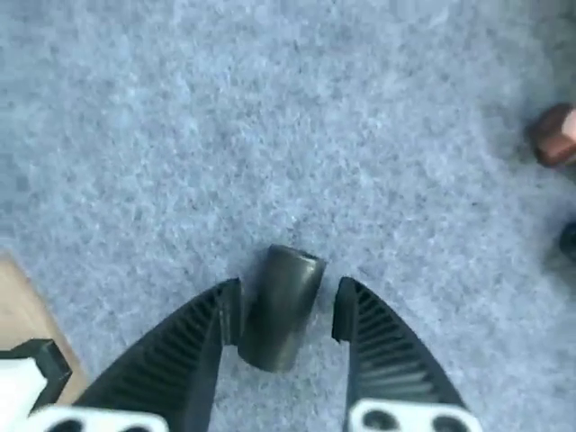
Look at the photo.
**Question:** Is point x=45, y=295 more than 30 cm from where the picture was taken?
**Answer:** No

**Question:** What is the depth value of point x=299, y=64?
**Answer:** 13 cm

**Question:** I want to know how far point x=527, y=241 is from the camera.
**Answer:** 13 cm

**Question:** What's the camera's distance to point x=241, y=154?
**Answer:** 13 cm

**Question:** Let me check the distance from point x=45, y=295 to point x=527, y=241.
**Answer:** 15 cm

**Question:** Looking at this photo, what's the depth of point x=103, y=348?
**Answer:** 13 cm

